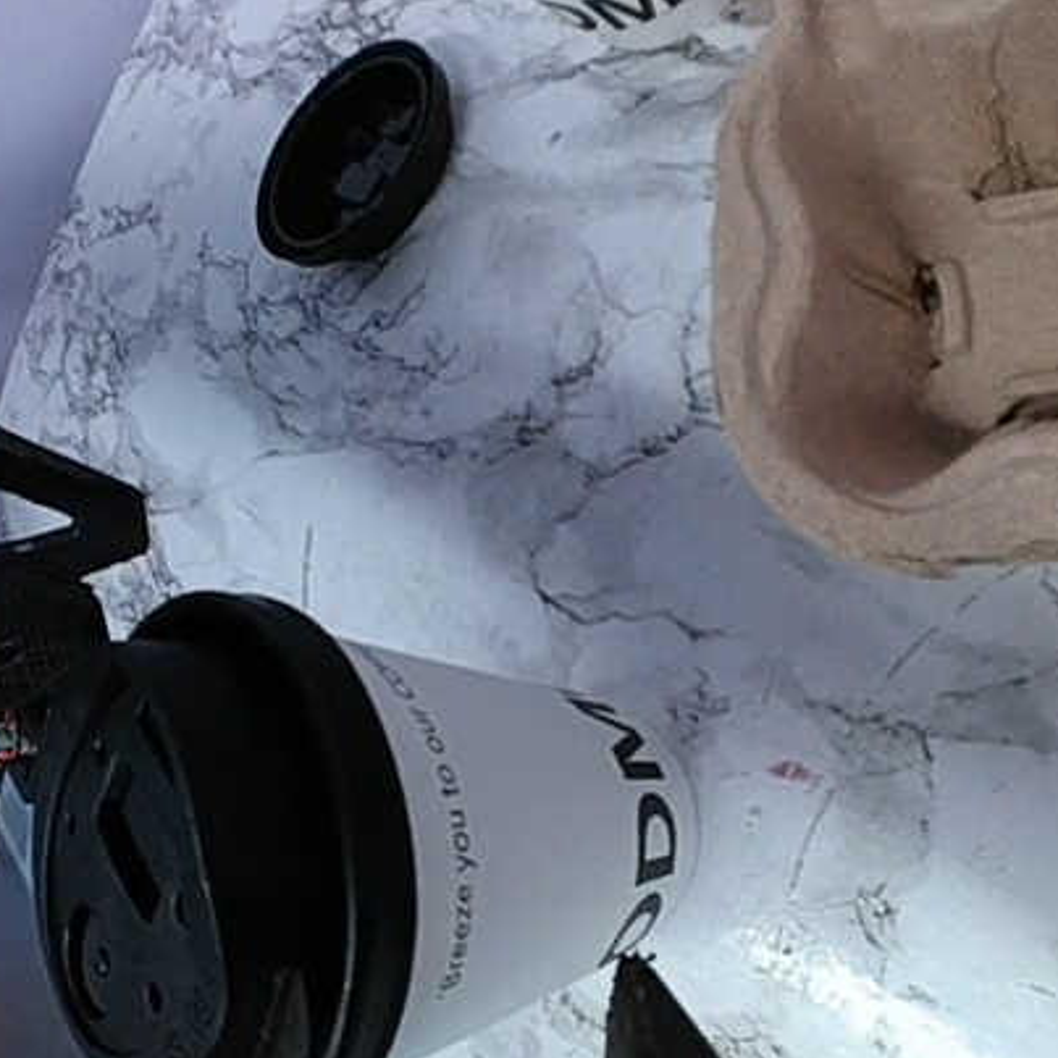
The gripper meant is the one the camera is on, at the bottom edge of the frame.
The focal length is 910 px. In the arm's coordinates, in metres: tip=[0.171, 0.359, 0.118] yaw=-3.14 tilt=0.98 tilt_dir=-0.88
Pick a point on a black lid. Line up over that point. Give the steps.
Black lid: pixel (358, 161)
Where the gripper would land: (807, 892)
Error right in the image ≈ -0.135 m
Error up in the image ≈ 0.242 m
Image right, in the arm's axes = (cos(yaw), sin(yaw)) = (cos(-3.14), sin(-3.14)) = (-1.000, -0.002)
Image up, in the arm's axes = (-sin(yaw), cos(yaw)) = (0.002, -1.000)
Move = error right × image right + error up × image up = -0.135 × (-1.000, -0.002) + 0.242 × (0.002, -1.000) = (0.135, -0.242) m
Target = tip + move = (0.171, 0.359) + (0.135, -0.242) = (0.306, 0.117) m
Length of the move = √(0.135² + (-0.242)²) = 0.277 m
Lined up already (within 0.02 m)? 0.277 ≥ 0.02, so no
